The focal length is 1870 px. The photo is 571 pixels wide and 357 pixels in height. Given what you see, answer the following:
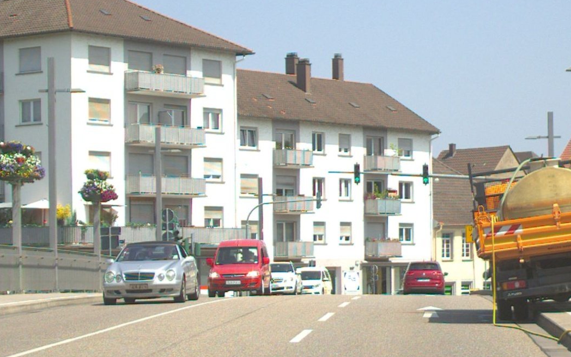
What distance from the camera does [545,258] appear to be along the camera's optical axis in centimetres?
2807

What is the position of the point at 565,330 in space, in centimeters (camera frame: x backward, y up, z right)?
(-2548, -206, 383)

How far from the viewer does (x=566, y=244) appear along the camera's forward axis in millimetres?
27583

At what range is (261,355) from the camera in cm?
2090

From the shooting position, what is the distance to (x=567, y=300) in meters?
28.7

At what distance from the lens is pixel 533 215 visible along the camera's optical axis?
28.2 meters

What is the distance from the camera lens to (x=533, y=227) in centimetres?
2759

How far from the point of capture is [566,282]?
27.8m

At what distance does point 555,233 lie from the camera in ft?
90.4

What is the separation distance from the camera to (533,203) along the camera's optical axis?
28.2m
